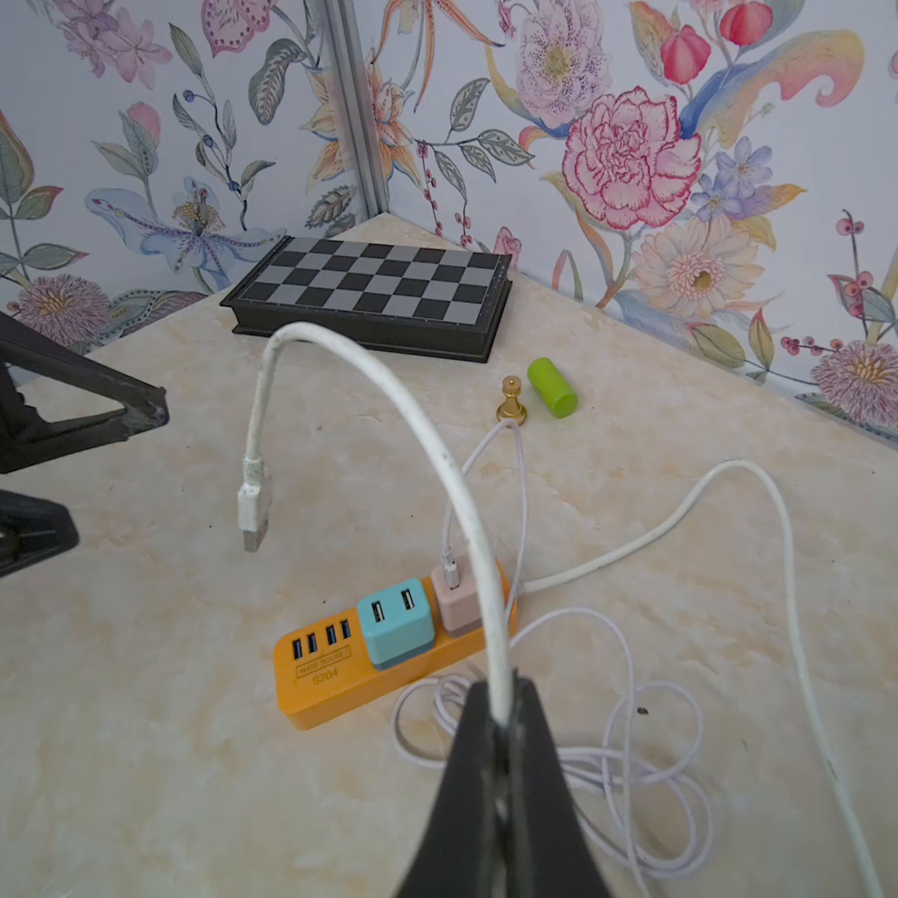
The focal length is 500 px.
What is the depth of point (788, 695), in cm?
32.8
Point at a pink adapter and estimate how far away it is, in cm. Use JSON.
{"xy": [459, 604], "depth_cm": 29.8}
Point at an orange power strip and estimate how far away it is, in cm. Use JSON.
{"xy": [334, 677], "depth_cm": 31.2}
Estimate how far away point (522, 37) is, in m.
0.527
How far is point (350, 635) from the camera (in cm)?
33.2
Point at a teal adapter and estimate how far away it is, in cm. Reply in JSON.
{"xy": [395, 622], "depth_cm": 28.7}
